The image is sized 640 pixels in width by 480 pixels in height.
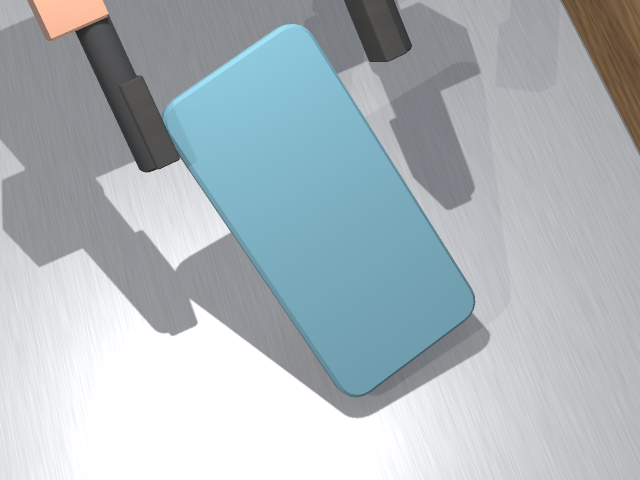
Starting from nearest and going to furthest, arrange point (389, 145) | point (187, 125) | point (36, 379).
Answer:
point (187, 125) → point (36, 379) → point (389, 145)

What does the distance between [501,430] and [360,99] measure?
18.8cm

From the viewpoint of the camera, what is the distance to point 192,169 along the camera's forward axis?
20.59 inches

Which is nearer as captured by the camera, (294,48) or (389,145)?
(294,48)

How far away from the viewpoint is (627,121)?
1.435m

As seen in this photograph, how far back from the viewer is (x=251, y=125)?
52.7 centimetres

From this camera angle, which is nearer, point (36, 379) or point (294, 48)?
point (294, 48)

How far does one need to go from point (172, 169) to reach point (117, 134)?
3.5 centimetres

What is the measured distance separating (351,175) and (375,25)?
6.2cm

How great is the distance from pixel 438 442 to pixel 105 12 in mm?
227

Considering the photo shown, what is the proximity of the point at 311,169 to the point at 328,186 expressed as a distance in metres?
0.010

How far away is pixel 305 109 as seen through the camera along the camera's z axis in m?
0.532

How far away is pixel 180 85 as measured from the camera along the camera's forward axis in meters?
0.658

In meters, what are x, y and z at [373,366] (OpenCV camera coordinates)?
(0.023, 0.054, 0.555)

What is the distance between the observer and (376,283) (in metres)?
0.551

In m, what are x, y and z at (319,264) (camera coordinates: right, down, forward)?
(0.000, 0.010, 0.543)

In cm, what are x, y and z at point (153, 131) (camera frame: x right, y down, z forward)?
(-6.5, -4.2, 50.8)

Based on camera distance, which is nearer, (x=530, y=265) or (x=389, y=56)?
(x=389, y=56)

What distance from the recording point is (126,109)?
1.660 ft

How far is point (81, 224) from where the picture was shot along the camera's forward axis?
0.615 meters

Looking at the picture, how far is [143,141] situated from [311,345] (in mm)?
112

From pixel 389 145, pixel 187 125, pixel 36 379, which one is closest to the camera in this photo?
pixel 187 125

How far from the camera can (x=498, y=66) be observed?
2.182ft
